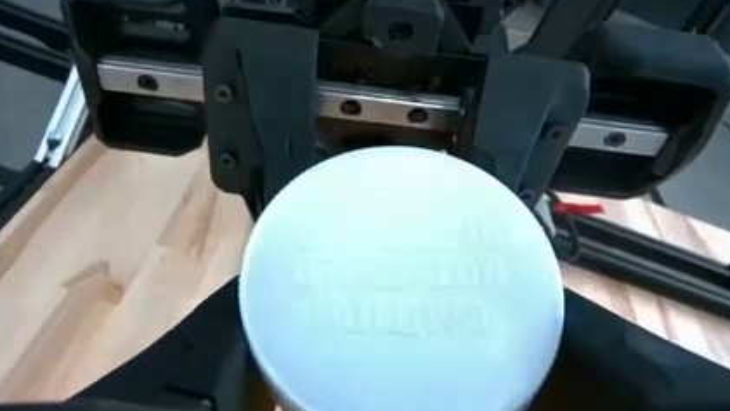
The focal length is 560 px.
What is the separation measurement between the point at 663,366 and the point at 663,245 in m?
0.644

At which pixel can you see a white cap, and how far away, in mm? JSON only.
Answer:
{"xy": [397, 299], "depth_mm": 73}

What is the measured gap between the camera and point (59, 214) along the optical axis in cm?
39.9

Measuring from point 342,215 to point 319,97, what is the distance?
8.9 centimetres

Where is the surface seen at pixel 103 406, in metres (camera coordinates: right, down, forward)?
(-0.017, 0.013, 0.037)

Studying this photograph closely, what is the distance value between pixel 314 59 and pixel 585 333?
0.296 ft

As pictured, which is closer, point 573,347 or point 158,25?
point 573,347

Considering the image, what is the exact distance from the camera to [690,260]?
2.073 feet

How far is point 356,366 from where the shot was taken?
2.73 inches

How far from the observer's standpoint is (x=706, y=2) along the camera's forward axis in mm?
3713

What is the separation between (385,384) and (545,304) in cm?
2.3

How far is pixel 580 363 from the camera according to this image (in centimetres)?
7.5

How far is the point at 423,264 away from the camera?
0.076 meters

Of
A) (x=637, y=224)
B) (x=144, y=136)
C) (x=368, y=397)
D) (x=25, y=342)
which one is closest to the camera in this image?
(x=368, y=397)

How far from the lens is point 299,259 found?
0.075 metres

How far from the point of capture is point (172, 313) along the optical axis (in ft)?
1.234

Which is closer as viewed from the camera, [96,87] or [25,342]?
[96,87]

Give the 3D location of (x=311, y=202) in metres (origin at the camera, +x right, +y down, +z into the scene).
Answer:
(-0.008, -0.001, 0.079)
